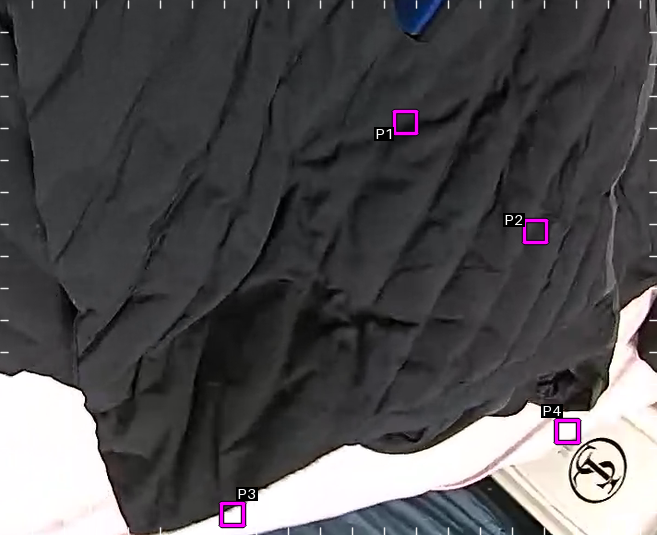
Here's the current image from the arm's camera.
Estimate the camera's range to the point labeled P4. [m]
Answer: 0.566 m.
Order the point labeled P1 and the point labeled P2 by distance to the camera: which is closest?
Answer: The point labeled P1.
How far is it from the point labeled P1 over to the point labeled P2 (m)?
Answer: 0.070 m.
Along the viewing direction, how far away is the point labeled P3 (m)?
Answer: 0.321 m.
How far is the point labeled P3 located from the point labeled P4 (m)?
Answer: 0.405 m.
